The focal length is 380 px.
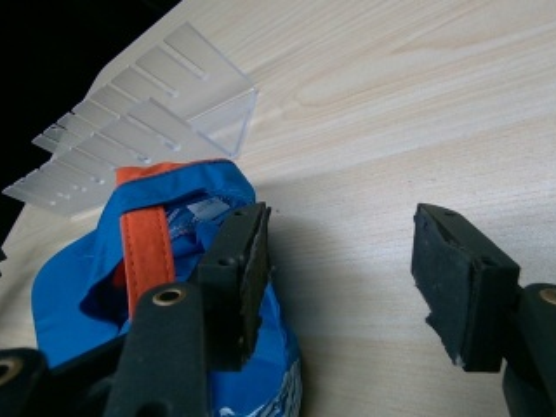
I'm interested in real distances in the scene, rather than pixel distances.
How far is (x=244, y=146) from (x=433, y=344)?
176 mm

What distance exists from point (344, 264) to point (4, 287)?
1.580 feet

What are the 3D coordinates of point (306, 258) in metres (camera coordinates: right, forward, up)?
(0.014, 0.176, -0.023)

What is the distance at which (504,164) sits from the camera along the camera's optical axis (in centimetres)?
13.2

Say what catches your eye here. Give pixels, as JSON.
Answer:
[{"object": "cap", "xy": [106, 268]}]

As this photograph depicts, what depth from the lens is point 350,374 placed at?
13.8cm

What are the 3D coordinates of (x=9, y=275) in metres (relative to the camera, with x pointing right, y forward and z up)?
(-0.327, 0.486, -0.082)

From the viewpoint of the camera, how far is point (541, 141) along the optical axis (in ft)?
0.414

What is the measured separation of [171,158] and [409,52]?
0.174m

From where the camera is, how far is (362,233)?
0.160 metres

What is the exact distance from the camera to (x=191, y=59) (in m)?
0.276

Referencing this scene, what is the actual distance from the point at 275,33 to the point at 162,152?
0.131 m

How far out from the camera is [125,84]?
12.39 inches

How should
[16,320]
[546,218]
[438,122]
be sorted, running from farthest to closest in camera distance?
[16,320]
[438,122]
[546,218]

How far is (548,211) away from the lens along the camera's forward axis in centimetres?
11.6

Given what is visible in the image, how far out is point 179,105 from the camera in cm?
32.5

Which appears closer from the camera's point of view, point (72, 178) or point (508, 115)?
point (508, 115)

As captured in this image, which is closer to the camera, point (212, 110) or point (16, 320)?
point (212, 110)
